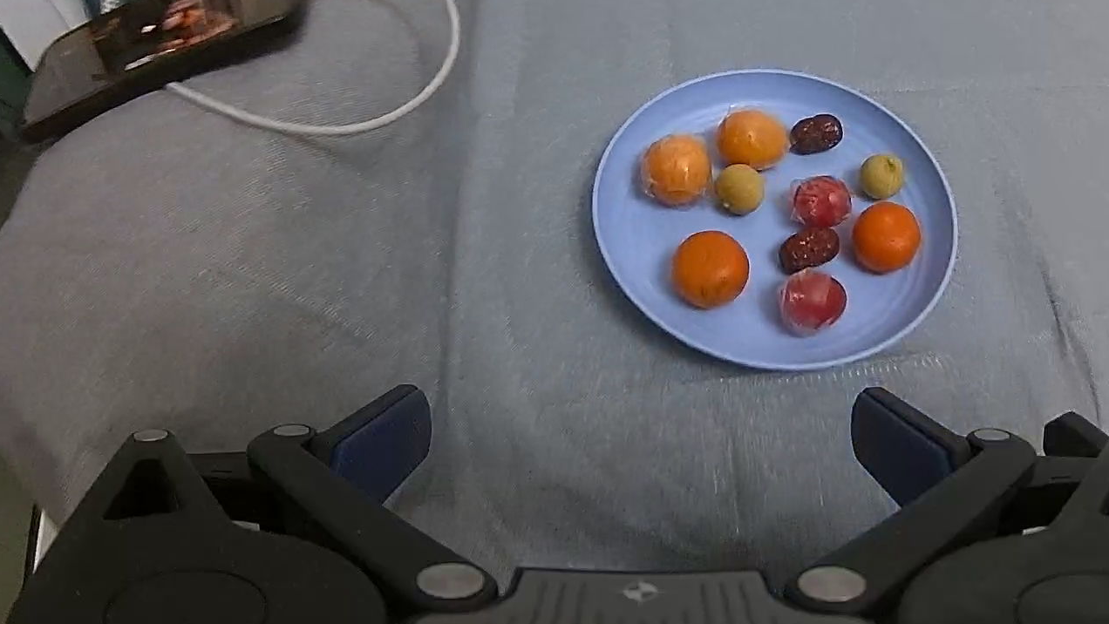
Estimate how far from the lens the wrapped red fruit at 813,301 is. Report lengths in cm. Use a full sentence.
The distance from the camera to the wrapped red fruit at 813,301 is 30.4 cm.
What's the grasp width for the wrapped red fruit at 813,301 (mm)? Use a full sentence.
A grasp on the wrapped red fruit at 813,301 requires a jaw opening of about 35 mm.
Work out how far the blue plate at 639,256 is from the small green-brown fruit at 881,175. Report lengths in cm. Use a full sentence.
In the real scene, the blue plate at 639,256 and the small green-brown fruit at 881,175 are separated by 14.4 cm, point to point.
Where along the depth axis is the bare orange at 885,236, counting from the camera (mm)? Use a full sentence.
Looking through the camera, the bare orange at 885,236 is about 323 mm away.
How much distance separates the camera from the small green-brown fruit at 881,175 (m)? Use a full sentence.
Looking through the camera, the small green-brown fruit at 881,175 is about 0.351 m away.
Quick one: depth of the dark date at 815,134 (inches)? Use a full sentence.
The distance between the lens and the dark date at 815,134 is 14.7 in.
